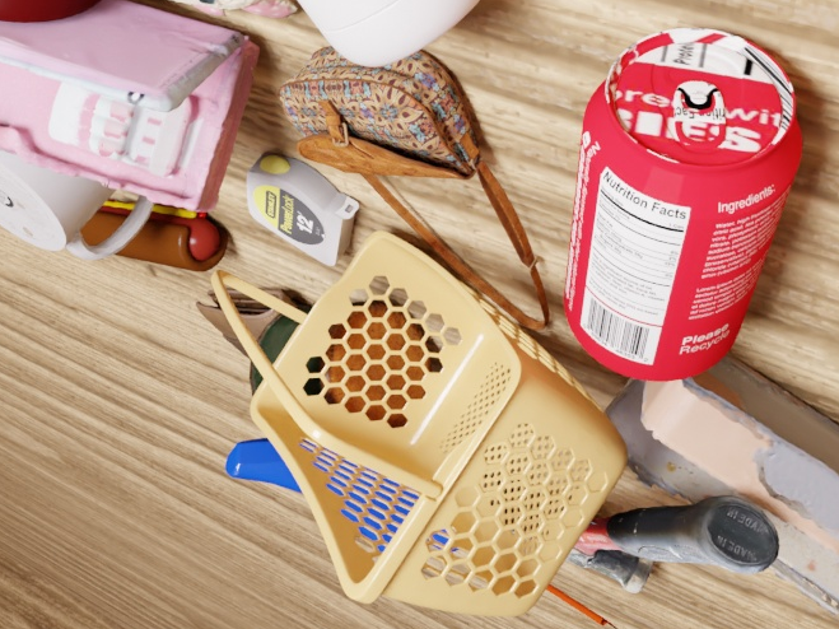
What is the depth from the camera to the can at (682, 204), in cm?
44.3
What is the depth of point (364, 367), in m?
0.675
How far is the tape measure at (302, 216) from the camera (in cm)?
65.3
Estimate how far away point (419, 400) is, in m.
0.494
